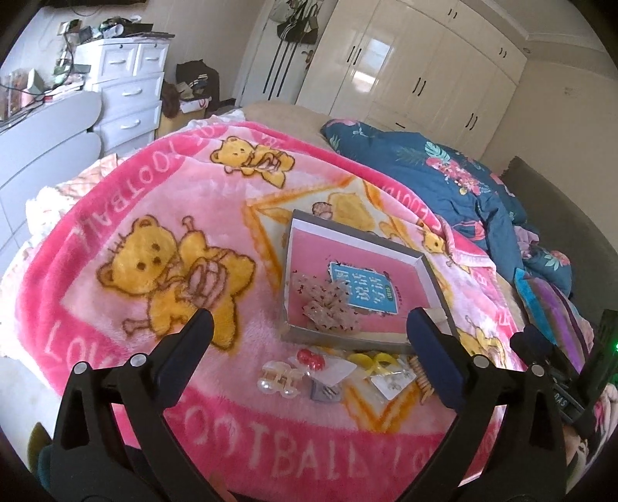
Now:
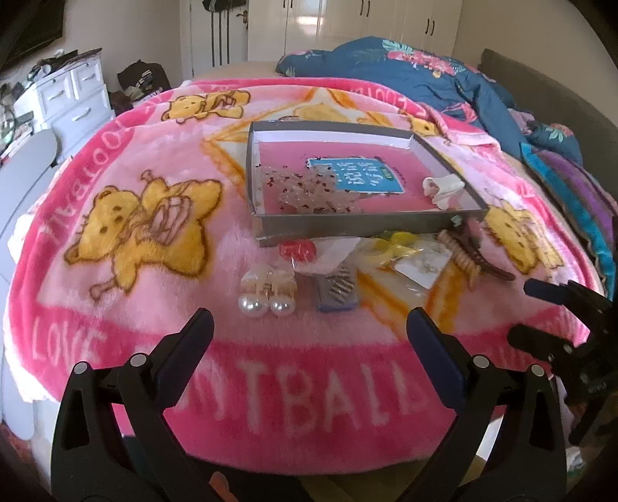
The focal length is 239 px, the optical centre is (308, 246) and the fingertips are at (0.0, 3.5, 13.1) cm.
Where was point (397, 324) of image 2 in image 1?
[361, 419]
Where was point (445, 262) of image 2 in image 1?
[409, 382]
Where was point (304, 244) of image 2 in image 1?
[316, 357]
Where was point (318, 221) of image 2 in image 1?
[328, 338]
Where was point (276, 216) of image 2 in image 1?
[301, 328]
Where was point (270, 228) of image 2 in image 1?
[293, 333]
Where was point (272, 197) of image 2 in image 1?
[300, 306]
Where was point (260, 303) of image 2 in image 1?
[274, 387]
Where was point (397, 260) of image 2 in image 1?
[374, 377]
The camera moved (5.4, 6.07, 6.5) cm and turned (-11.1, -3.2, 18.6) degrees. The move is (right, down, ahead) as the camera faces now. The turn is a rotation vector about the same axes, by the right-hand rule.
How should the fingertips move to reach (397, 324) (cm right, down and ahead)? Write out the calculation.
Match in image 1: (361, 419)
Lens distortion: too large to triangulate
Estimated depth: about 18.2 cm
Right of the camera: about 7.4 cm
Down from the camera: about 6.6 cm
Offset = (right, down, depth) - fingertips = (7.4, 6.6, 18.2) - (0.0, 3.5, 13.1) = (7.4, 3.1, 5.1) cm
Between the fingers? no
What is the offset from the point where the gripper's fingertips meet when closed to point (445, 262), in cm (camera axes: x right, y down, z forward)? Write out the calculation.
Match in image 1: (409, 382)
Lens distortion: too large to triangulate
Estimated depth: about 21.0 cm
Right of the camera: about 13.7 cm
Down from the camera: about 1.6 cm
Offset = (right, down, depth) - fingertips = (13.7, 1.6, 21.0) - (0.0, 3.5, 13.1) = (13.7, -1.9, 7.9) cm
Between the fingers? no
